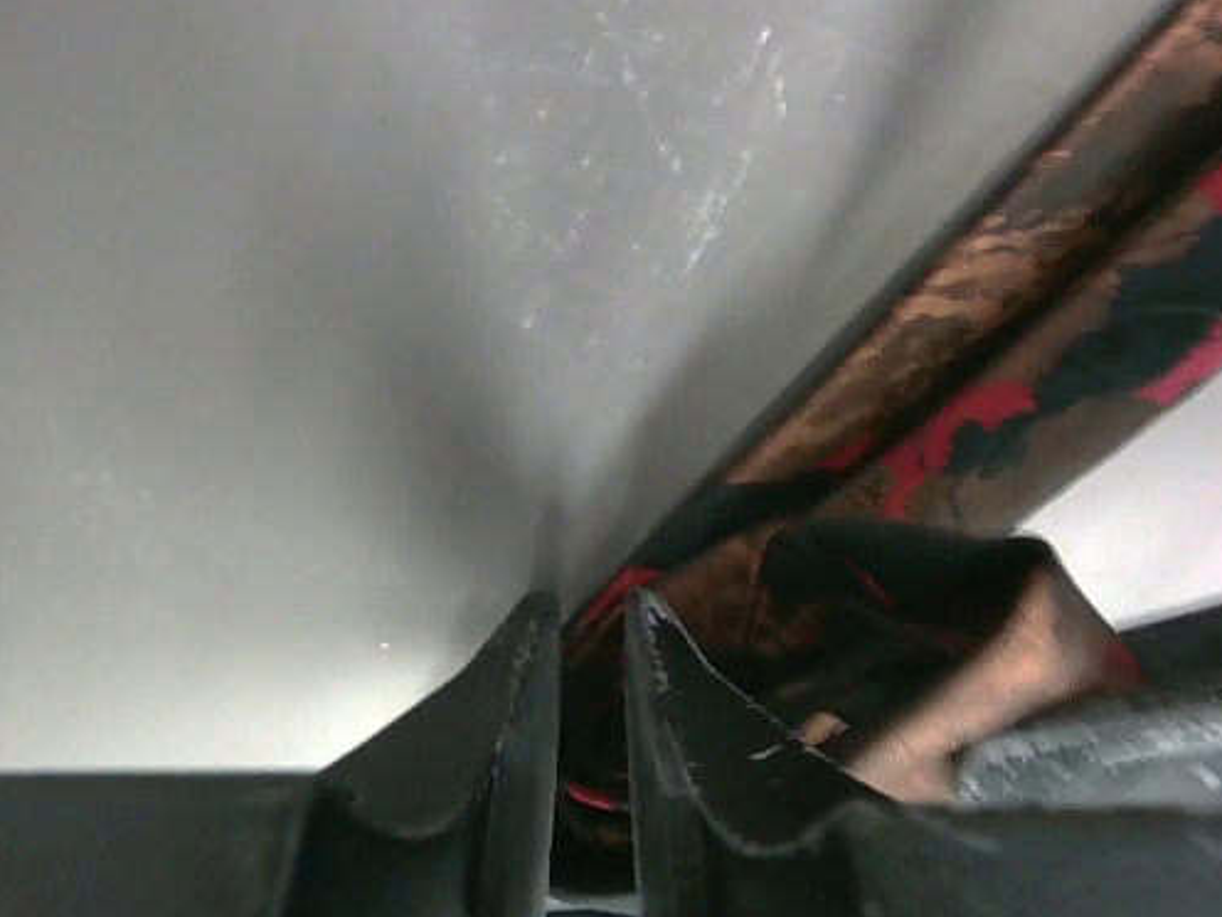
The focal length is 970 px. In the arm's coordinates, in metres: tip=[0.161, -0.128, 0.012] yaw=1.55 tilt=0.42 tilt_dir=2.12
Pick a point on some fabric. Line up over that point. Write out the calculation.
Fabric: at (1186, 213)
Where the gripper would land: (584, 605)
Error right in the picture ≈ 0.082 m
Error up in the picture ≈ 0.056 m
Picture right, in the arm's axes = (cos(yaw), sin(yaw)) = (cos(1.55), sin(1.55)) = (0.021, 1.000)
Picture up, in the arm's axes = (-sin(yaw), cos(yaw)) = (-1.000, 0.021)
Move = error right × picture right + error up × picture up = 0.082 × (0.021, 1.000) + 0.056 × (-1.000, 0.021) = (-0.054, 0.083) m
Target = tip + move = (0.161, -0.128) + (-0.054, 0.083) = (0.107, -0.045) m
Length of the move = √((-0.054)² + 0.083²) = 0.099 m
Lined up before moving (within 0.02 m)? 0.099 ≥ 0.02, so no
